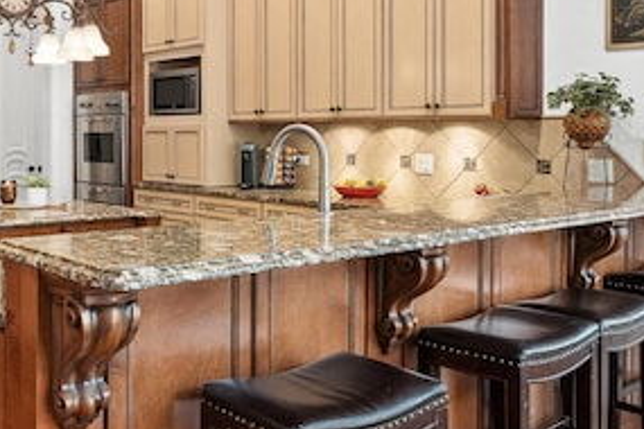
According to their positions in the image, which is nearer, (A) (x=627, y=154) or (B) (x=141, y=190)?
(A) (x=627, y=154)

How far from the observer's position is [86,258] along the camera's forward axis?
4.81ft

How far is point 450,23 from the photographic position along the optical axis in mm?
4118

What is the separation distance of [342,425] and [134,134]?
4.38 m

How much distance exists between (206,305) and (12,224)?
5.90 ft

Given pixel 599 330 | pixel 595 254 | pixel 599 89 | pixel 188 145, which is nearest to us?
pixel 599 330

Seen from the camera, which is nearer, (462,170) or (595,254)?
(595,254)

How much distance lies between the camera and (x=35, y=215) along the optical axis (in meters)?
3.47

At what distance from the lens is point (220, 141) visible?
527 cm

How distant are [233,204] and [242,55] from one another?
3.49ft

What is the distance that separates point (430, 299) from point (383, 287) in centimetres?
26

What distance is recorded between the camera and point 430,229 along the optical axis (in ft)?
6.89

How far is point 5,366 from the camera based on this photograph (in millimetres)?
1633

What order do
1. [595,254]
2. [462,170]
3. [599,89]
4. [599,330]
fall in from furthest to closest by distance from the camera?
[462,170] > [599,89] > [595,254] > [599,330]

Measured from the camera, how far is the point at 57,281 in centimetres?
149

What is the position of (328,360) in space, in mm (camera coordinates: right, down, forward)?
(6, 343, 1965)

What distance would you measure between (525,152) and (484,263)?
168 cm

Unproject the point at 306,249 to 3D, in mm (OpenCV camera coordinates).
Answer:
(-39, 71, 1707)

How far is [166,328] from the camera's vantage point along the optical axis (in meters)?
1.76

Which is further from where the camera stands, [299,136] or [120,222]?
[299,136]

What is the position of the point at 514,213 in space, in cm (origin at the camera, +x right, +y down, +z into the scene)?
(57, -1, 258)

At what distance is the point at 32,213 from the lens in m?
3.56

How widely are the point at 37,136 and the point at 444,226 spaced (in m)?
5.88
